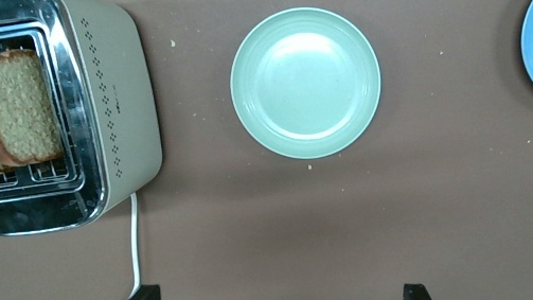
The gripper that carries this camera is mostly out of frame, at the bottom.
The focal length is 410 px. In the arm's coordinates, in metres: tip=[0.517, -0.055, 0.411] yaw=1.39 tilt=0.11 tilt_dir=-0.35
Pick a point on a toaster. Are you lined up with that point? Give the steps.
Toaster: at (84, 37)
Where the gripper would land: (308, 123)
Offset right in the image ≈ -0.218 m
Offset up in the image ≈ 0.115 m
Image right, in the arm's axes = (cos(yaw), sin(yaw)) = (cos(1.39), sin(1.39)) = (0.180, 0.984)
Image up, in the arm's axes = (-sin(yaw), cos(yaw)) = (-0.984, 0.180)
Move = offset right × image right + offset up × image up = -0.218 × (0.180, 0.984) + 0.115 × (-0.984, 0.180) = (-0.152, -0.194) m
New position = tip + move = (0.517, -0.055) + (-0.152, -0.194) = (0.365, -0.249) m
Length of the move = √((-0.152)² + (-0.194)²) = 0.246 m
Lined up (within 0.02 m)? 0.246 ≥ 0.02, so no
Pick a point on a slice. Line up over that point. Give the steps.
Slice: at (7, 101)
Where the gripper would land: (308, 123)
Offset right in the image ≈ -0.265 m
Offset up in the image ≈ 0.058 m
Image right, in the arm's axes = (cos(yaw), sin(yaw)) = (cos(1.39), sin(1.39)) = (0.180, 0.984)
Image up, in the arm's axes = (-sin(yaw), cos(yaw)) = (-0.984, 0.180)
Move = offset right × image right + offset up × image up = -0.265 × (0.180, 0.984) + 0.058 × (-0.984, 0.180) = (-0.105, -0.250) m
New position = tip + move = (0.517, -0.055) + (-0.105, -0.250) = (0.412, -0.305) m
Length of the move = √((-0.105)² + (-0.250)²) = 0.271 m
Lined up before moving (within 0.02 m)? 0.271 ≥ 0.02, so no
